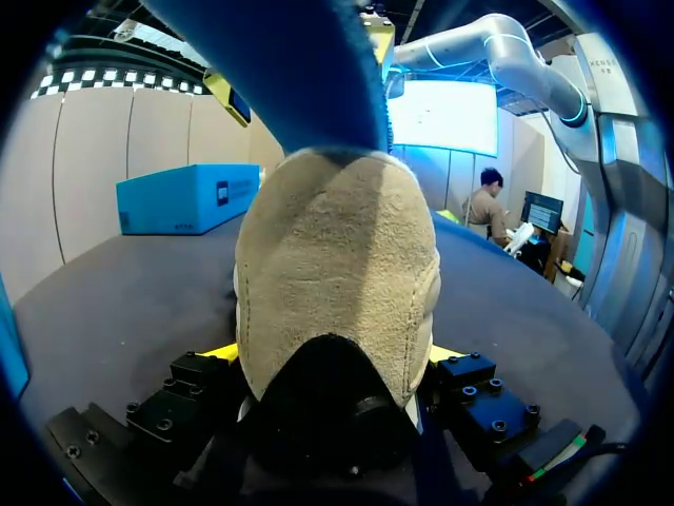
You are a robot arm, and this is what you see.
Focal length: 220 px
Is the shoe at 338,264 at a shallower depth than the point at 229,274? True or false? True
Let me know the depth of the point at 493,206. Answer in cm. Roughly 140.5 centimetres.
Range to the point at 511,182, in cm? The camera is 176.9 centimetres from the point at 511,182.
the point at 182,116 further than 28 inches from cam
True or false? True
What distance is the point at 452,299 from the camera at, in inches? Estimated at 8.4 inches.
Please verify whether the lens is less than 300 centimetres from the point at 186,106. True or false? True
